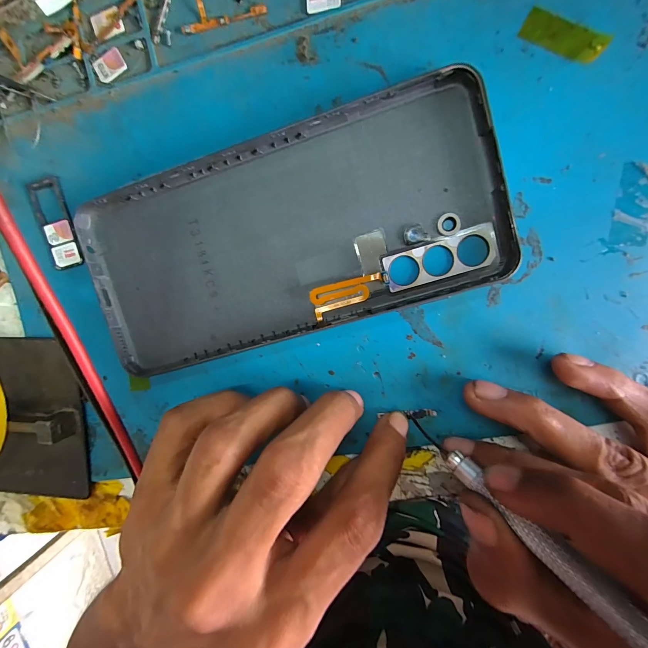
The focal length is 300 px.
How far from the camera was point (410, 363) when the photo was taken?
0.123m

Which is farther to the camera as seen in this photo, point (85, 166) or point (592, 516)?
point (85, 166)

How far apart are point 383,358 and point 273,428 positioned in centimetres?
5.2

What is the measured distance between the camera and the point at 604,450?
99mm

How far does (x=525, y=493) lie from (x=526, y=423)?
28 millimetres

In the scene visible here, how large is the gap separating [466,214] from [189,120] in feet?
0.375

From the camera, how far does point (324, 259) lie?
0.399 ft

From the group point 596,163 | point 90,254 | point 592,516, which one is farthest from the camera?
point 90,254

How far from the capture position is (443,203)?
113mm

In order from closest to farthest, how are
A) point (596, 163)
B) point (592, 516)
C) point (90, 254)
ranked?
1. point (592, 516)
2. point (596, 163)
3. point (90, 254)

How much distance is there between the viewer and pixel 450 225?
11.4 centimetres

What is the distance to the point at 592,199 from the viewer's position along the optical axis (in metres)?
0.108

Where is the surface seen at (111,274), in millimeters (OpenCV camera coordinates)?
(-92, -21, 132)

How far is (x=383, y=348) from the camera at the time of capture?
0.406ft

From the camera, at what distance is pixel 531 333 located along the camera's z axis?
0.379 feet

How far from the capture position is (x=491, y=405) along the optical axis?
0.110m

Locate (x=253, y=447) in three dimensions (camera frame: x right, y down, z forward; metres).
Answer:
(-0.021, 0.038, 0.093)

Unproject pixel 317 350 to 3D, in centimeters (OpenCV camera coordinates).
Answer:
(-0.3, 1.1, 12.7)

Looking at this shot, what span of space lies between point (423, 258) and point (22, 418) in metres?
0.198

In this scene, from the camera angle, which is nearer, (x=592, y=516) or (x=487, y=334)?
(x=592, y=516)

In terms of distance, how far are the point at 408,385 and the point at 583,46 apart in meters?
0.130

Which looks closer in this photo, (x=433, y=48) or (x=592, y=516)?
(x=592, y=516)

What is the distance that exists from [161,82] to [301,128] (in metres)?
0.061
